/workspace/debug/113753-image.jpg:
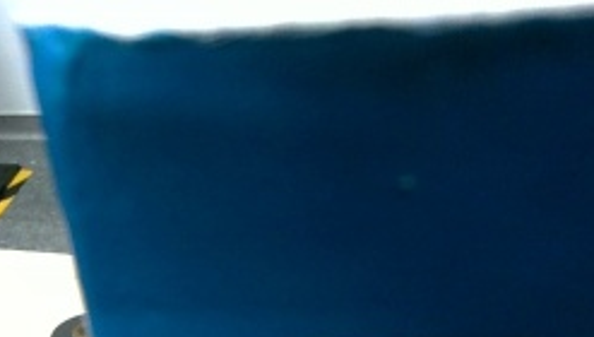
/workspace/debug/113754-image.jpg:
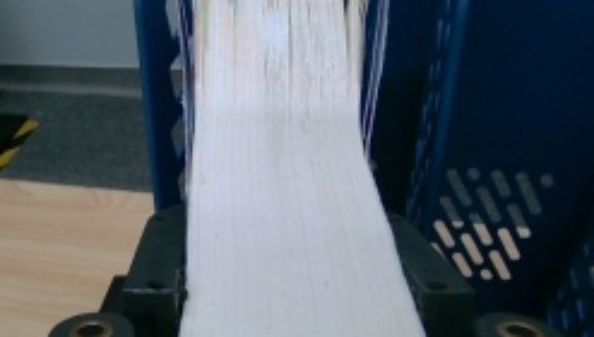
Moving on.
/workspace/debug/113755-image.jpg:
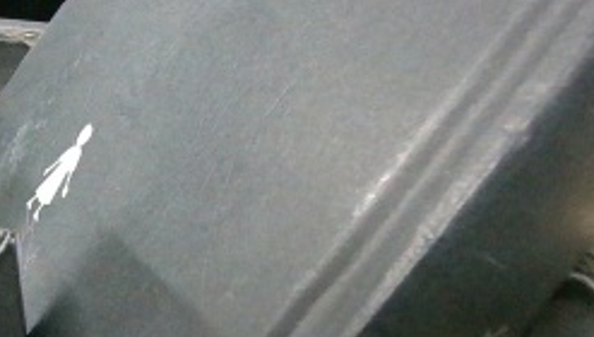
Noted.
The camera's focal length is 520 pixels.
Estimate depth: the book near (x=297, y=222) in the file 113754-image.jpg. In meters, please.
Its depth is about 0.090 m.
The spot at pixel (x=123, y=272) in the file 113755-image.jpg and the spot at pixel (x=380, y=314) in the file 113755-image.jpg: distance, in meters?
I'd say 0.046 m.
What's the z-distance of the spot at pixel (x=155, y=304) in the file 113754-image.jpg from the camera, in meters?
About 0.073 m from the camera.
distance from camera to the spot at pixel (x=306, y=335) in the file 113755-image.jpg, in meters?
It's roughly 0.059 m from the lens.
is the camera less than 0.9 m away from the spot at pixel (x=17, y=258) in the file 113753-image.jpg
Yes
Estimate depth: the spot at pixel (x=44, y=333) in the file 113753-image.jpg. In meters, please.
Looks like 0.399 m.
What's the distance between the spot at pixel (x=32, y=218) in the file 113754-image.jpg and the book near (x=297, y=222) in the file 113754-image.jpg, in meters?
My estimate is 0.426 m.
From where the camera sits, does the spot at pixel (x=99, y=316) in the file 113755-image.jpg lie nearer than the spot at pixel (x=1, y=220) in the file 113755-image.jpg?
Yes
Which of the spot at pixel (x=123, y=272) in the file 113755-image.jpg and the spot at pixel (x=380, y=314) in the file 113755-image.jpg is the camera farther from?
The spot at pixel (x=123, y=272) in the file 113755-image.jpg, by depth.
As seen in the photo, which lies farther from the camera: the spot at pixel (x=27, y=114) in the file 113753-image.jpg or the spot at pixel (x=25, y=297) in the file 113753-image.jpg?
It's the spot at pixel (x=27, y=114) in the file 113753-image.jpg.
